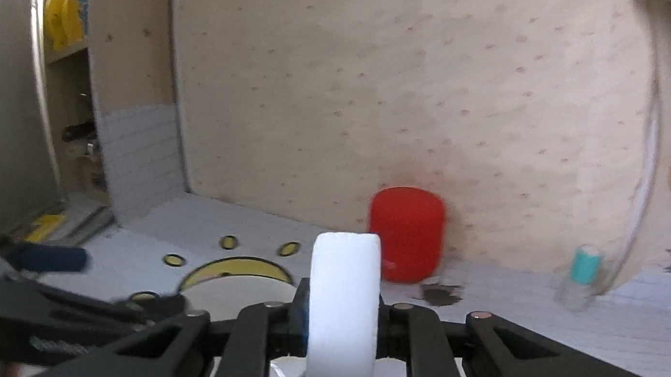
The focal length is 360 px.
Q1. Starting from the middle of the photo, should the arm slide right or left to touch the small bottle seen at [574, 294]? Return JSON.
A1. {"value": "right"}

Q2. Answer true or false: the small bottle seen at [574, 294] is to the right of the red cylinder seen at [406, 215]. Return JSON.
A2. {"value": "true"}

